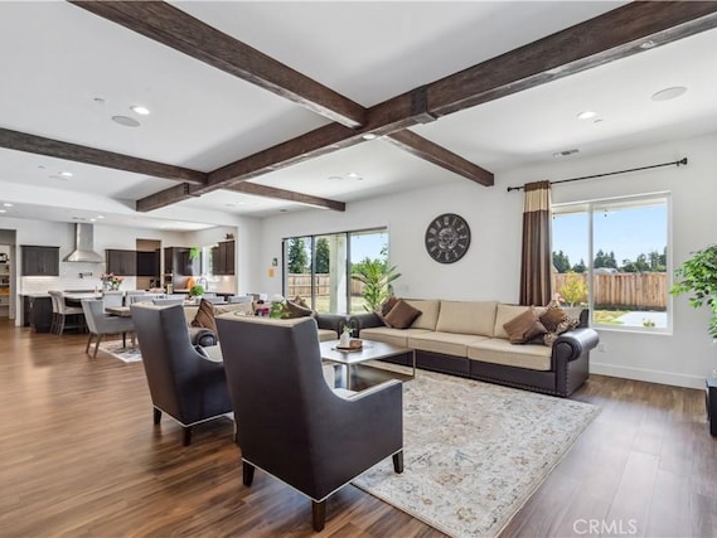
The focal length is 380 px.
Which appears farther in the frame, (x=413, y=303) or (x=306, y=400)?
(x=413, y=303)

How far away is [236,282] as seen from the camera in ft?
31.9

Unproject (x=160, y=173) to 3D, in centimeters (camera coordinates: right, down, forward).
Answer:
(-269, -131, 526)

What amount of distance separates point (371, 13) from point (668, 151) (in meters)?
4.07

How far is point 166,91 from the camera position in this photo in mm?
3174

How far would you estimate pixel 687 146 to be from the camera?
4.14 m

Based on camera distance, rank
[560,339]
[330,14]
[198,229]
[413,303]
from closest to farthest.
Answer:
[330,14], [560,339], [413,303], [198,229]

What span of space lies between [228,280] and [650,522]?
32.5 ft

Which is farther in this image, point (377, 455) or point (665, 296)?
point (665, 296)

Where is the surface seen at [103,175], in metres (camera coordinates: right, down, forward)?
(-3.89, -1.43, 5.93)

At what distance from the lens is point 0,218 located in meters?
9.44

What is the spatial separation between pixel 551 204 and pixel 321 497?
15.5ft

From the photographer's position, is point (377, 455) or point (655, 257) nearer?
point (377, 455)

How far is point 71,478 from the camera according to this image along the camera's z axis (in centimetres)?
246

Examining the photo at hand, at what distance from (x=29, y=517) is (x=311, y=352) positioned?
1797 mm

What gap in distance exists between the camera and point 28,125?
3935mm

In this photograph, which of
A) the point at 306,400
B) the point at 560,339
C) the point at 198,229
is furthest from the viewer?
the point at 198,229

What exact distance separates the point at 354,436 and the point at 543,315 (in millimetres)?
3221

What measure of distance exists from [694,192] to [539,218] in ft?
5.30

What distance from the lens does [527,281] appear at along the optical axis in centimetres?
511

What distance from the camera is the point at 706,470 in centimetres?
239

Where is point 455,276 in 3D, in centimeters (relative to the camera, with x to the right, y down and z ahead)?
(159, 12, 612)

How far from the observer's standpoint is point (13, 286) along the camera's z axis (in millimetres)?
10503
